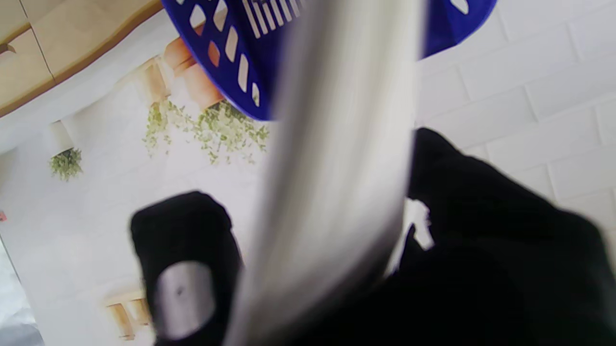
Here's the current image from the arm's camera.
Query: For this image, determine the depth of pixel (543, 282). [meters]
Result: about 0.046 meters
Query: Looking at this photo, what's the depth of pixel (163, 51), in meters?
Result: about 0.414 meters
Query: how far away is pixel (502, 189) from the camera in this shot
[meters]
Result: about 0.063 meters
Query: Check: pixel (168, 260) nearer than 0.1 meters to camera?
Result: yep
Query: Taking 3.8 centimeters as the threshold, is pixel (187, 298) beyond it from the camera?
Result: yep
